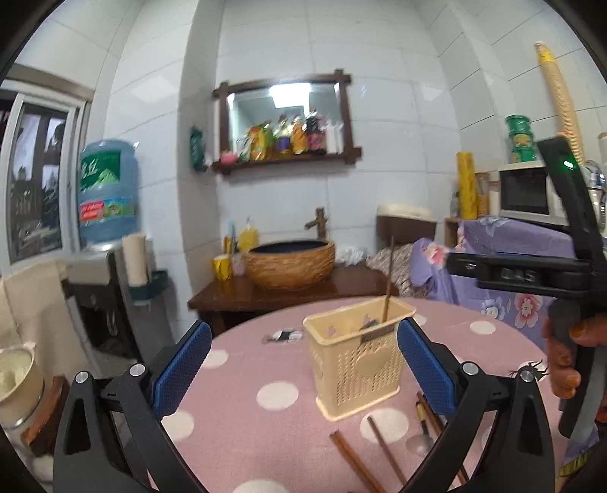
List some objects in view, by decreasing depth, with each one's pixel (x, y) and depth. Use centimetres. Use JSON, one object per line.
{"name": "yellow soap bottle", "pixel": [248, 239], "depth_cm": 114.2}
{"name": "brown faucet", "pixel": [320, 221], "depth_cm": 110.2}
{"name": "wood framed mirror", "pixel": [244, 107], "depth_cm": 108.2}
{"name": "yellow mug", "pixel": [222, 263], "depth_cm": 105.1}
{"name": "woven basin", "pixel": [294, 265], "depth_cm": 79.6}
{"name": "cream plastic basket", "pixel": [355, 369], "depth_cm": 26.3}
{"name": "wooden chopstick", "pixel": [437, 426], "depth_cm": 21.6}

